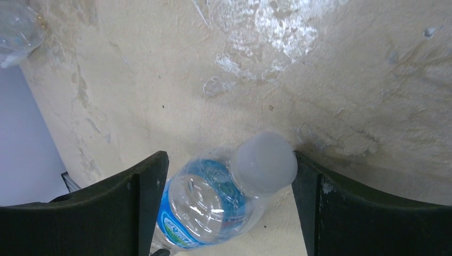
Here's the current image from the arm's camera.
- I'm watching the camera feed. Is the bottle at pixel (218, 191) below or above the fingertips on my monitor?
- The bottle at pixel (218, 191) appears below the fingertips in the image.
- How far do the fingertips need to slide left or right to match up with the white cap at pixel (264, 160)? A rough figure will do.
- Just about 2 centimeters to the right.
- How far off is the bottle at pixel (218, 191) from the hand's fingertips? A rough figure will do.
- The gap is 2 centimeters.
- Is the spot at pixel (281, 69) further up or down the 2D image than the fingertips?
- The spot at pixel (281, 69) is further up in the 2D image.
